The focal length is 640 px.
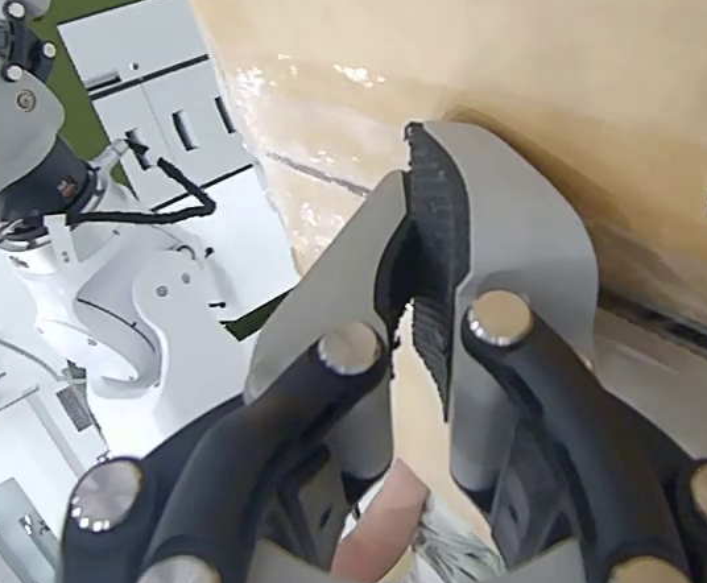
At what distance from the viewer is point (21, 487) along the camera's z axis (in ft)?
21.338

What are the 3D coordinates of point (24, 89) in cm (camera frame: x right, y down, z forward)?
(-17.5, -10.6, 33.7)

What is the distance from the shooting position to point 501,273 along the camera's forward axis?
90mm

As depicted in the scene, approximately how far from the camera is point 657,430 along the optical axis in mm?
78

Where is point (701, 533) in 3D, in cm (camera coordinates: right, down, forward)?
(3.7, 2.6, 6.7)

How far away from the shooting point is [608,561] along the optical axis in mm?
64

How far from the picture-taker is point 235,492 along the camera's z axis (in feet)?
0.245

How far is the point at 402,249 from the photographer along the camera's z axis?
0.352 ft

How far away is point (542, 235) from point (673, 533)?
0.134 feet

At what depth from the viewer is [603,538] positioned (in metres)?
0.066

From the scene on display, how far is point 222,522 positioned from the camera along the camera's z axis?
0.237 feet

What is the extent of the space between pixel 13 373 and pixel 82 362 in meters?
6.832

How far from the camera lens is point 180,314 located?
0.428 meters

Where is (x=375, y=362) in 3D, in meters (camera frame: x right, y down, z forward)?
(0.002, 0.009, 0.084)
